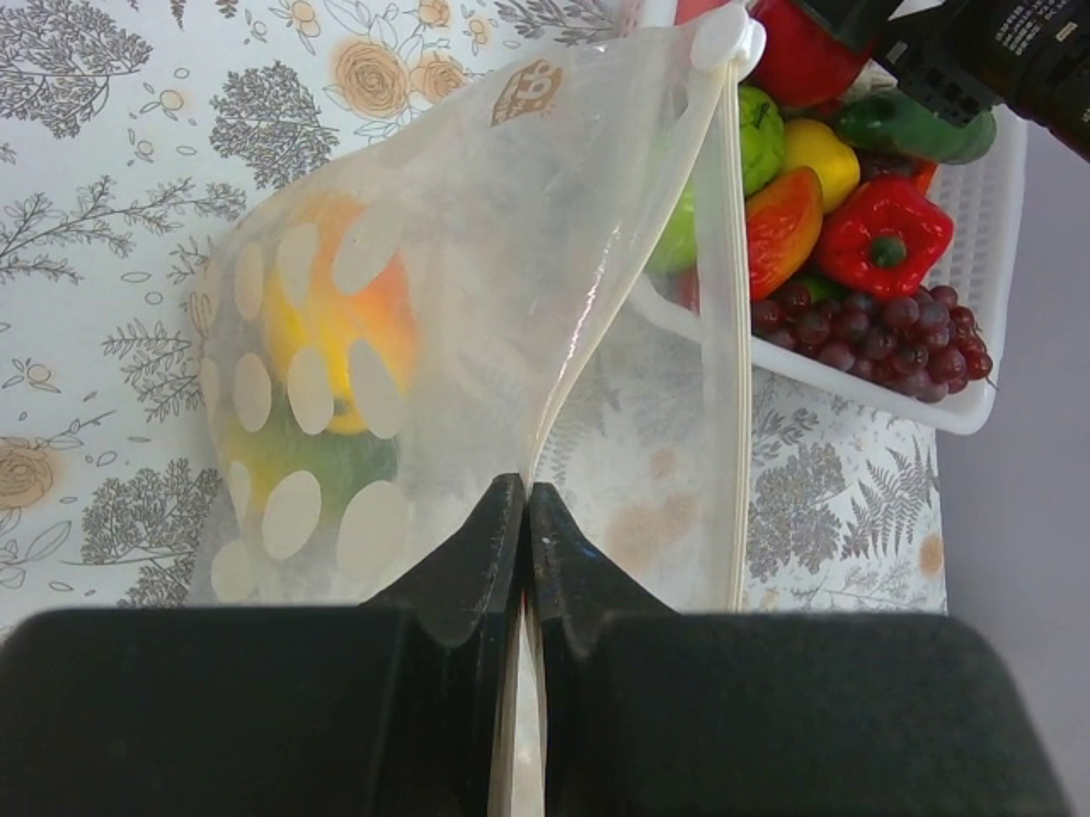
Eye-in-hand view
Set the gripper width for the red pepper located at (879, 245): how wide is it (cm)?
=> roughly 7.0 cm
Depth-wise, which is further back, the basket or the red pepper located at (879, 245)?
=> the basket
